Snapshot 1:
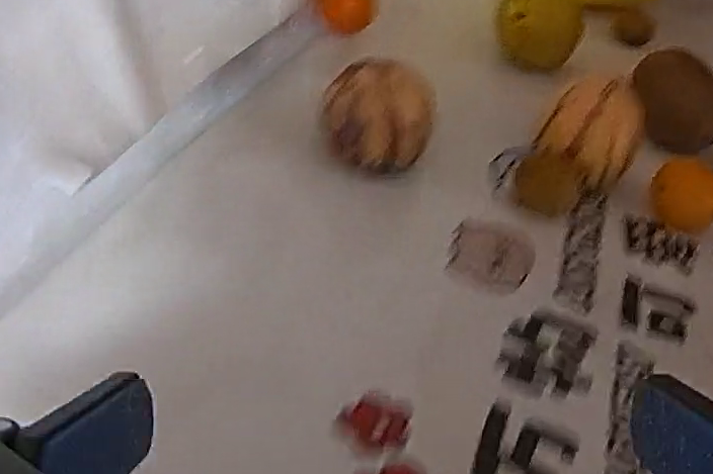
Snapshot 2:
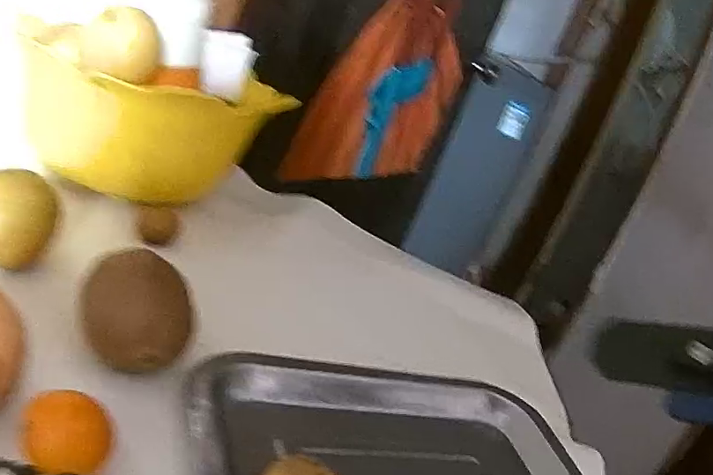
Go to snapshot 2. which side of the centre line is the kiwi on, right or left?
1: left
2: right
1: left
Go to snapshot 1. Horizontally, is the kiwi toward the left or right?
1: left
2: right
2: right
